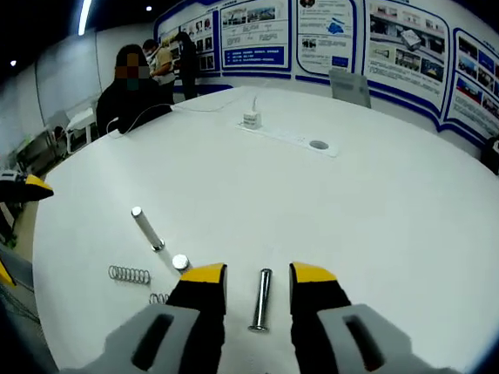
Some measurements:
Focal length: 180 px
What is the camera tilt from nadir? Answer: 51°
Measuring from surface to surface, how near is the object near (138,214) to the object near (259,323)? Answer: 10.8 cm
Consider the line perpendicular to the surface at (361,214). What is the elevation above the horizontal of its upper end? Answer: 90°
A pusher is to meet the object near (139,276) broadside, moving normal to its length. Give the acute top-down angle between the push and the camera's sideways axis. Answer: 87°
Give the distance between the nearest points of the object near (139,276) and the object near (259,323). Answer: 10.6 cm
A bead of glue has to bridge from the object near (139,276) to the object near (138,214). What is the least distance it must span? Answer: 2.7 cm
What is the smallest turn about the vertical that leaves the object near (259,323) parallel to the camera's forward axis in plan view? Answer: 9°
